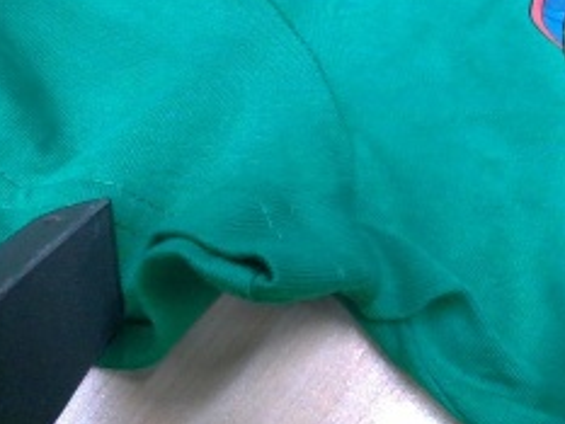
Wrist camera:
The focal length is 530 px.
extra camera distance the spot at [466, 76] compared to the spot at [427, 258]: 22 millimeters
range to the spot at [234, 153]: 96 millimeters
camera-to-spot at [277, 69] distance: 104 millimeters
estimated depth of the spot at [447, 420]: 87 millimeters
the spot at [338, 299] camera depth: 92 millimeters
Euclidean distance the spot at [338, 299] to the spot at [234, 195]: 26 millimeters
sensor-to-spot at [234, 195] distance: 92 millimeters
